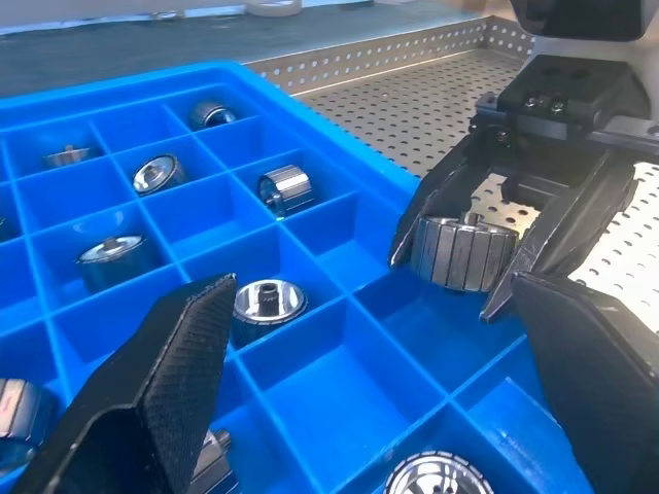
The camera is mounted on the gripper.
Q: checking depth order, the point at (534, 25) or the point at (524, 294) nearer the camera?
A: point at (524, 294)
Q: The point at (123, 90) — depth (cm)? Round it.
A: 27
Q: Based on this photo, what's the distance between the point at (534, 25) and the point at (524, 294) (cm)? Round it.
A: 10
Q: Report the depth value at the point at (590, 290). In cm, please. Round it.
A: 8
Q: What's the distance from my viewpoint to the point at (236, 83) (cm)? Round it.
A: 30
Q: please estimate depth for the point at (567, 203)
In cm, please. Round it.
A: 14
